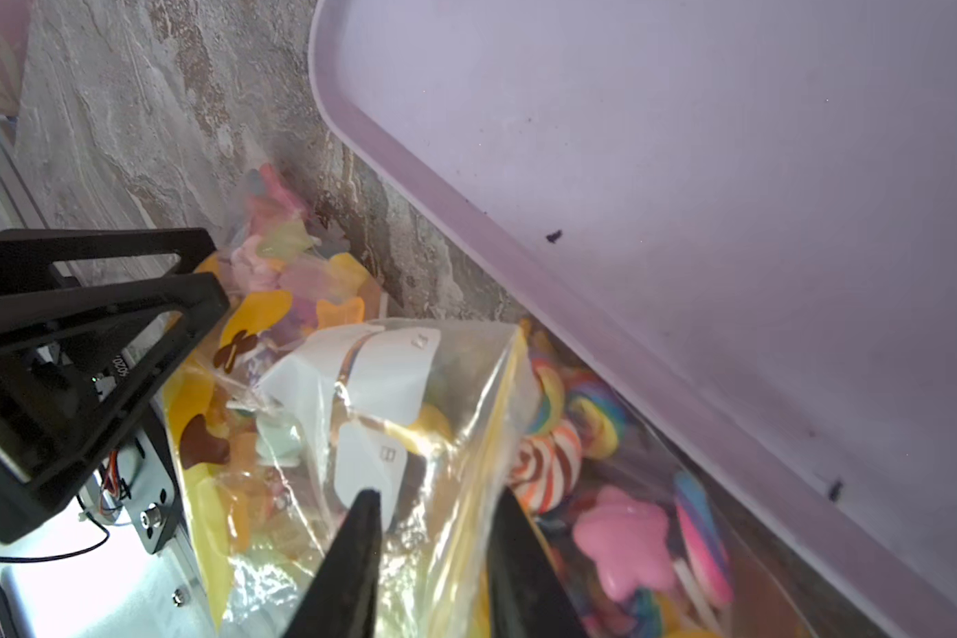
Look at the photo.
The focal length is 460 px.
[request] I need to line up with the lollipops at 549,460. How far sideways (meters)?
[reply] 0.033 m right
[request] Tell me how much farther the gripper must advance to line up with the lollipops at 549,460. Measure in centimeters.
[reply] 2.9 cm
